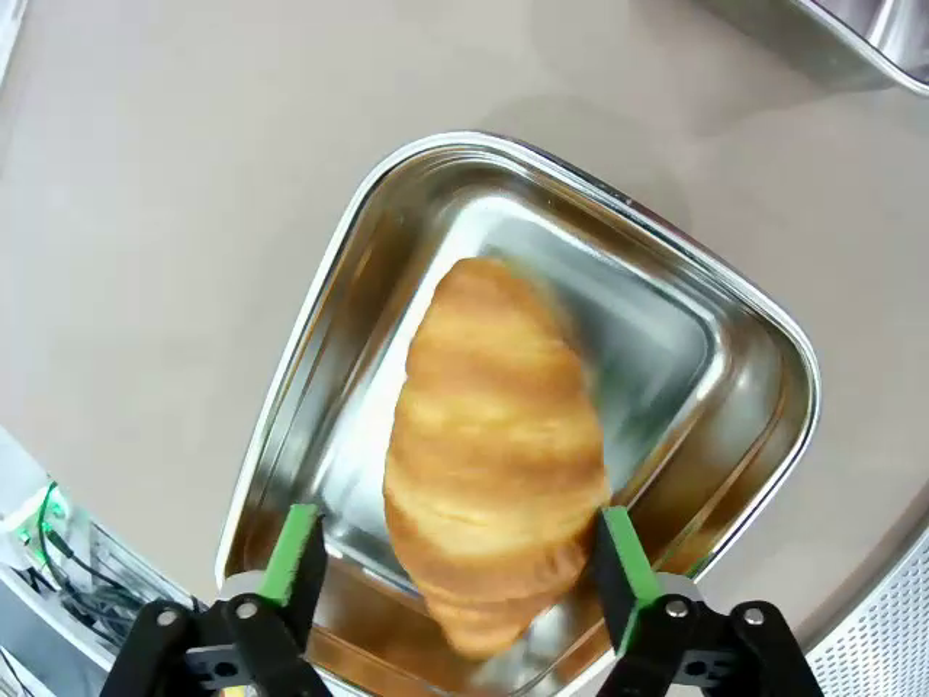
If the photo were mistakenly rotated 180 degrees and then flipped left-to-right, which side of centre would the tray near 704,376 be on, right or left?
right
In a horizontally flipped, selfie-style version of this photo, is the tray near 704,376 on the right or left?
left
